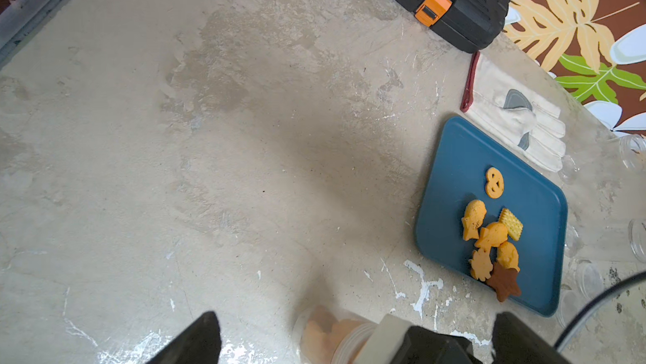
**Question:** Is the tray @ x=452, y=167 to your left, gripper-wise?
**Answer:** No.

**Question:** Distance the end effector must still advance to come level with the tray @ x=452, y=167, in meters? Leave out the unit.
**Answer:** 0.334

